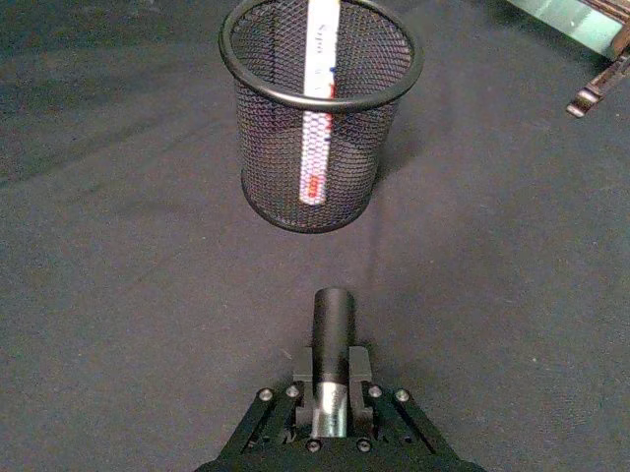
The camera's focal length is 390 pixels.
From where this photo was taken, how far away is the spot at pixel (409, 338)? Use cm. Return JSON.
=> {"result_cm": 19.8}
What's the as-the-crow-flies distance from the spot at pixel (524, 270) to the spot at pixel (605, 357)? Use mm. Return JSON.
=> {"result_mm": 58}
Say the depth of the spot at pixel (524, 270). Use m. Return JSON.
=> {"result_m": 0.225}
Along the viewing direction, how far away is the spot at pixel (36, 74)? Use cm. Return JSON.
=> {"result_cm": 27.9}
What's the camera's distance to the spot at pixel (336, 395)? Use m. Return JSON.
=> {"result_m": 0.151}
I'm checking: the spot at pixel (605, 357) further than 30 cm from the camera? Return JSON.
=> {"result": false}
